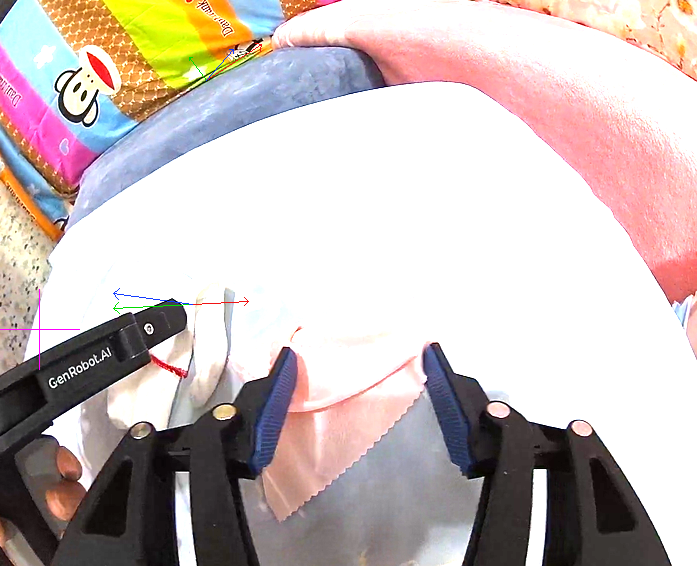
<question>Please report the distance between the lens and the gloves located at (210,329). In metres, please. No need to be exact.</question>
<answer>approx. 0.15 m</answer>
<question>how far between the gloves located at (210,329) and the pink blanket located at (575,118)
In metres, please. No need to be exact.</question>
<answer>approx. 0.37 m</answer>
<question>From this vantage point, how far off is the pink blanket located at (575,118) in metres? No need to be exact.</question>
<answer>approx. 0.21 m</answer>
